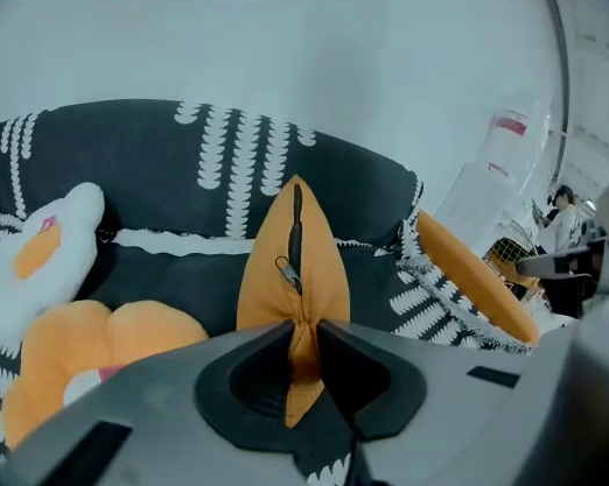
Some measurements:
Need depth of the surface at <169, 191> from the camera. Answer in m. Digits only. 0.299
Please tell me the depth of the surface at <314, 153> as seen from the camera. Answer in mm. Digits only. 379
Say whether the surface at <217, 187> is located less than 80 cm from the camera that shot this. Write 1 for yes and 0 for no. 1
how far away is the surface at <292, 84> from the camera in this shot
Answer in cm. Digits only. 31.7
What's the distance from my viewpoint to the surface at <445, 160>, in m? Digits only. 0.591
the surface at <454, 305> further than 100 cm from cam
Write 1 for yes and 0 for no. 0
